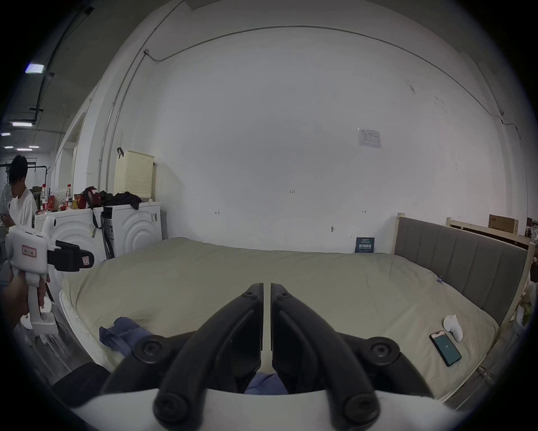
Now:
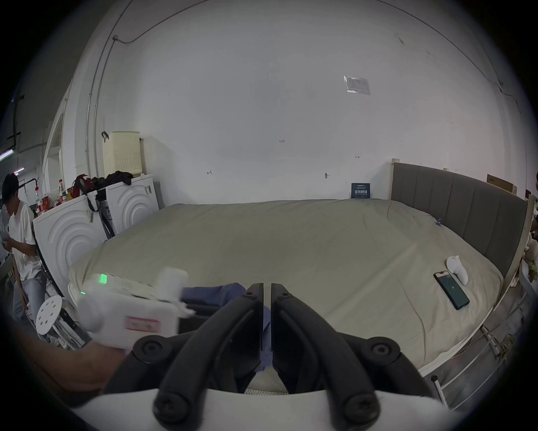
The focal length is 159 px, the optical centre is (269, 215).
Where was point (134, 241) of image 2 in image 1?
[133, 271]
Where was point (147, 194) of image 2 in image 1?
[153, 222]
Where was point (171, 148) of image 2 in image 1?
[182, 180]
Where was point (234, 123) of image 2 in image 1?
[247, 167]
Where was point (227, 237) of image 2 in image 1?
[230, 288]
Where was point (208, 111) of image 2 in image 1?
[224, 151]
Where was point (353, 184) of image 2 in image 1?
[358, 238]
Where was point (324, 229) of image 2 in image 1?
[327, 289]
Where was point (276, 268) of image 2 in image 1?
hidden
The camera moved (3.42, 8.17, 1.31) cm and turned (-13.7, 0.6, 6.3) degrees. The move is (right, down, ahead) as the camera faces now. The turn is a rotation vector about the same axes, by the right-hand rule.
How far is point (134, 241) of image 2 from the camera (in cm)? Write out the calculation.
In image 1: (133, 271)
Lens distortion: too large to triangulate
Estimated depth: about 67.2 cm
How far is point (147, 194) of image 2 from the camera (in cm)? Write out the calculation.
In image 1: (153, 222)
Lens distortion: too large to triangulate
Estimated depth: about 119.7 cm
